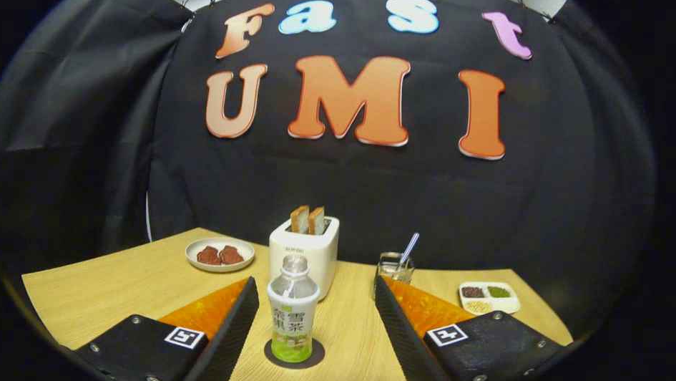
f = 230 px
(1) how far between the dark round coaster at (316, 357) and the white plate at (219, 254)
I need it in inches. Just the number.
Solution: 15.5
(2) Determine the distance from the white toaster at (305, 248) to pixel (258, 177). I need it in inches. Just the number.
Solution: 14.9
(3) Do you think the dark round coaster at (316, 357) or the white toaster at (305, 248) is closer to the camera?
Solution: dark round coaster
